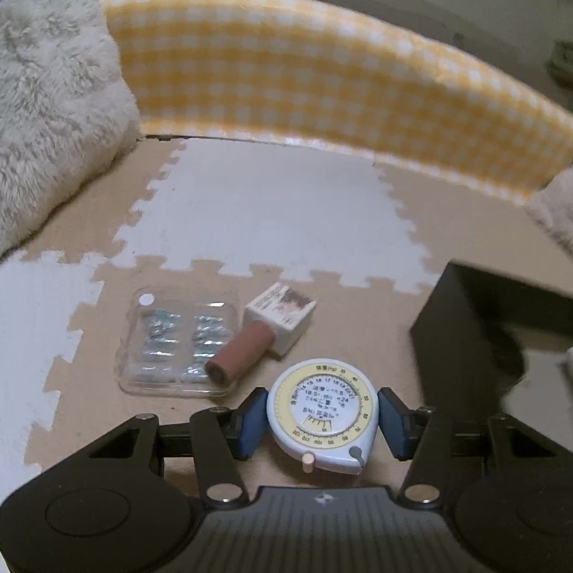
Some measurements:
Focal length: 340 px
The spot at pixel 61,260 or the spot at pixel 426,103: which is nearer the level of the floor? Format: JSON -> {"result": "spot at pixel 61,260"}
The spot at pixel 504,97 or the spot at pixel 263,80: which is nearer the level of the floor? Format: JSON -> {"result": "spot at pixel 263,80"}
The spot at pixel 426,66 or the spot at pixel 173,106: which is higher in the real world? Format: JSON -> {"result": "spot at pixel 426,66"}
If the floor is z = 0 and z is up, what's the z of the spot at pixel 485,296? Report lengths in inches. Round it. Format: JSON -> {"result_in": 2}
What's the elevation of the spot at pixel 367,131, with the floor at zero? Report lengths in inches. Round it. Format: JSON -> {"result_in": 2}
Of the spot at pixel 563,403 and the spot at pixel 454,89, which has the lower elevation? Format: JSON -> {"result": "spot at pixel 563,403"}
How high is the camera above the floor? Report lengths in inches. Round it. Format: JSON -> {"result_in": 7}
